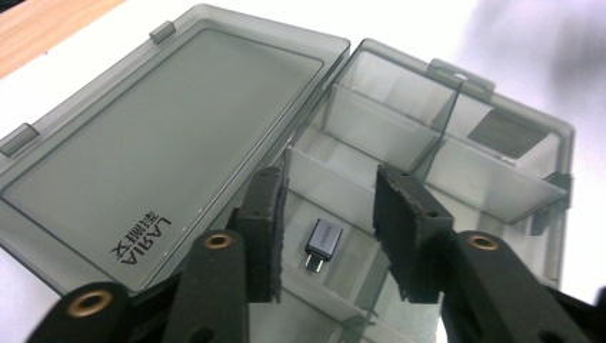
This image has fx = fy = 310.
Q1. In a left-right mirrored copy of this photo, which side shows the lid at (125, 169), right or left?
Options: left | right
A1. right

Q2. Moving the lid away from the photo's centre by pushing: which side is the pusher on, right or left?
Options: left | right
A2. right

